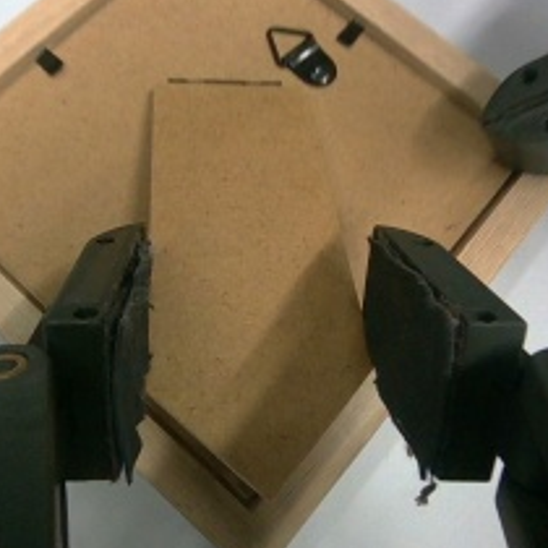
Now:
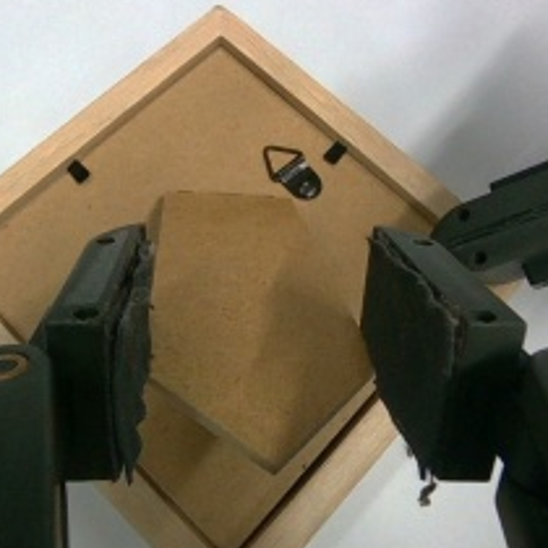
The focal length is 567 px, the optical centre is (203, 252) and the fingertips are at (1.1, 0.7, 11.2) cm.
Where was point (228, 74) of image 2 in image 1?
out of view
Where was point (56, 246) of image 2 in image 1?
[26, 149]
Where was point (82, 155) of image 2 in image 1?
[53, 43]
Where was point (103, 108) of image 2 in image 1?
out of view
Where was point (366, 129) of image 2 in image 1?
[387, 4]
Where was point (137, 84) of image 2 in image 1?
out of view
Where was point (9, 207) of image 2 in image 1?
out of view
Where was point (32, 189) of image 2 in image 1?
out of view
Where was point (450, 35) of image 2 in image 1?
out of view
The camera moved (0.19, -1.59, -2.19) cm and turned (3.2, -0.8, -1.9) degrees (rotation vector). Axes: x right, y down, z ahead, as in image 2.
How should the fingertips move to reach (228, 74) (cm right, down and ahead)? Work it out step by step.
Same point in image 1: out of view, so can't triangulate
Depth: about 16.8 cm
Right of the camera = (x - centre x) * depth / focal length = (228 - 203) * 16.8 / 567 = 0.7 cm
Down from the camera = (y - centre y) * depth / focal length = (74 - 252) * 16.8 / 567 = -5.3 cm
Offset = (right, down, depth) - fingertips = (0.7, -5.3, 16.8) - (1.1, 0.7, 11.2) = (-0.4, -6.0, 5.6) cm
Between the fingers? no
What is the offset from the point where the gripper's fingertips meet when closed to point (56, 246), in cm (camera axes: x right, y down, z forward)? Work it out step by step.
Same point in image 1: (26, 149)
Lens distortion: small
Without the rotation = (26, 149) rotated by (-3.2, 0.8, 1.9) degrees = (39, 176)
Shift in y = 176 - 246 = -70 px
Pixels from centre = 176 - 252 = -76 px
Depth = (focal length * move down - pixels from centre * move ahead) / shift = (567 * (-1.59) - (-76) * (-2.19)) / (-70) = (-901.53 - 166.44) / (-70) = -1067.97 / (-70) = 15.3 cm
Right of the camera = (x - centre x) * depth / focal length = (56 - 203) * 15.3 / 567 = -4.0 cm
Down from the camera = (y - centre y) * depth / focal length = (246 - 252) * 15.3 / 567 = -0.2 cm
Offset = (right, down, depth) - fingertips = (-4.0, -0.2, 15.3) - (1.1, 0.7, 11.2) = (-5.1, -0.9, 4.1) cm
Between the fingers? no
